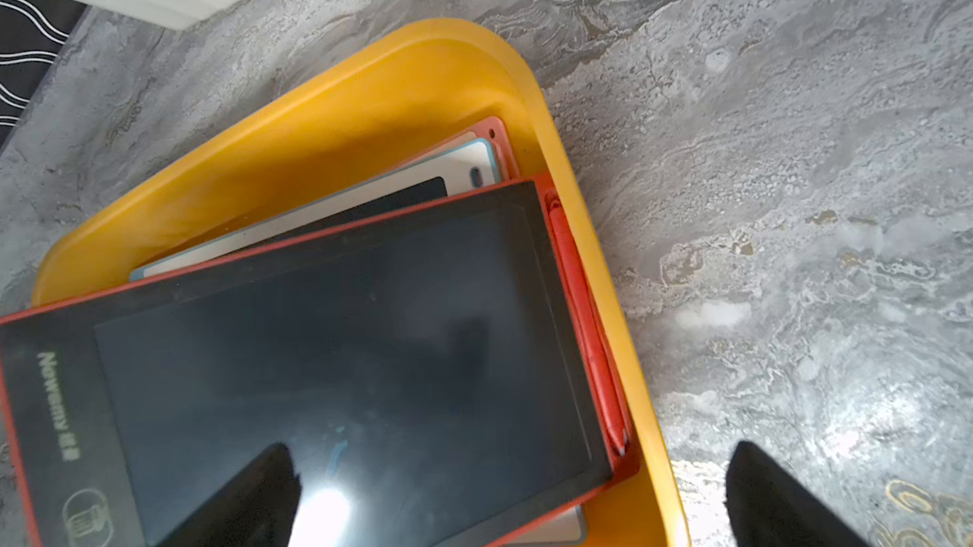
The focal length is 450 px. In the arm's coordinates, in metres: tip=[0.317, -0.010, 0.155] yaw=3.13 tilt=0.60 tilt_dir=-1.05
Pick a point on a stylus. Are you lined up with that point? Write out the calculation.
Stylus: pixel (608, 396)
Spot straight below the gripper: (598, 359)
Offset right in the picture ≈ 0.003 m
Offset up in the picture ≈ -0.015 m
Picture right, in the arm's axes = (cos(yaw), sin(yaw)) = (cos(3.13), sin(3.13)) = (-1.000, 0.012)
Picture up, in the arm's axes = (-sin(yaw), cos(yaw)) = (-0.012, -1.000)
Move = offset right × picture right + offset up × picture up = 0.003 × (-1.000, 0.012) + (-0.015) × (-0.012, -1.000) = (-0.003, 0.015) m
Goal = tip + move = (0.317, -0.010) + (-0.003, 0.015) = (0.314, 0.005) m
Length of the move = √((-0.003)² + 0.015²) = 0.015 m
Lined up (within 0.02 m)? 0.015 < 0.02, so yes
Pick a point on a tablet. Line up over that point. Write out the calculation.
Tablet: pixel (376, 343)
Spot straight below the gripper: (598, 359)
Offset right in the picture ≈ -0.087 m
Offset up in the picture ≈ 0.006 m
Picture right, in the arm's axes = (cos(yaw), sin(yaw)) = (cos(3.13), sin(3.13)) = (-1.000, 0.012)
Picture up, in the arm's axes = (-sin(yaw), cos(yaw)) = (-0.012, -1.000)
Move = offset right × picture right + offset up × picture up = -0.087 × (-1.000, 0.012) + 0.006 × (-0.012, -1.000) = (0.087, -0.007) m
Goal = tip + move = (0.317, -0.010) + (0.087, -0.007) = (0.404, -0.017) m
Length of the move = √(0.087² + (-0.007)²) = 0.087 m
Lined up before the move (within 0.02 m)? 0.087 ≥ 0.02, so no
